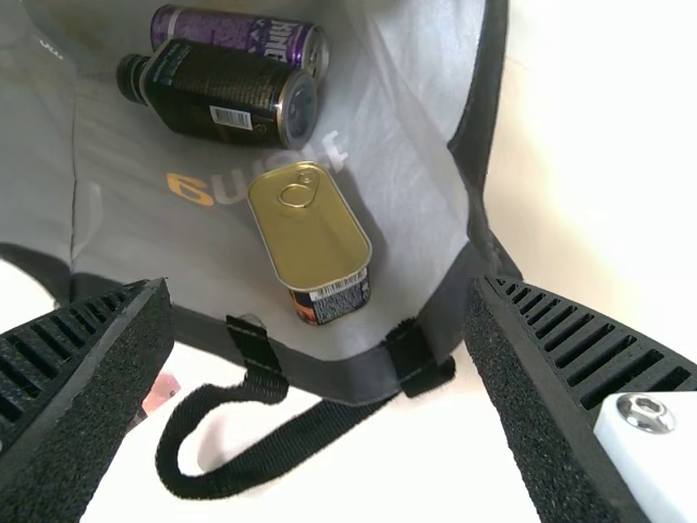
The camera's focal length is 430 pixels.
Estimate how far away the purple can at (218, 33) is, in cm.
36.5
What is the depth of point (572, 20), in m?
0.315
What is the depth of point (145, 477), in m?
0.251
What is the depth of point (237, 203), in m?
0.332
